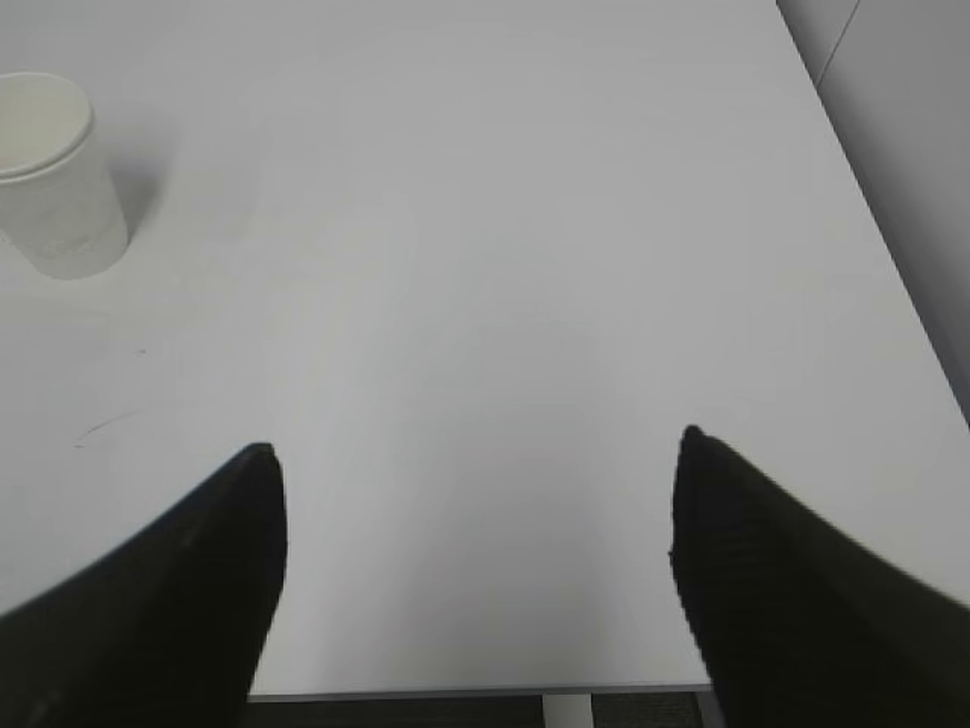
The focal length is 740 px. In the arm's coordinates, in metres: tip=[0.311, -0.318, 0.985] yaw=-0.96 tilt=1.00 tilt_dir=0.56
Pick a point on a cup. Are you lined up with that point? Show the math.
Cup: pixel (53, 173)
Where the gripper would land if it went straight down: (429, 690)
Gap right in the image ≈ -0.184 m
Gap up in the image ≈ 0.215 m
Image right, in the arm's axes = (cos(yaw), sin(yaw)) = (cos(-0.96), sin(-0.96)) = (0.574, -0.819)
Image up, in the arm's axes = (-sin(yaw), cos(yaw)) = (0.819, 0.574)
Move = gap right × image right + gap up × image up = -0.184 × (0.574, -0.819) + 0.215 × (0.819, 0.574) = (0.070, 0.274) m
New position = tip + move = (0.311, -0.318) + (0.070, 0.274) = (0.381, -0.044) m
Distance to move = √(0.070² + 0.274²) = 0.283 m
Lined up (within 0.02 m)? 0.283 ≥ 0.02, so no
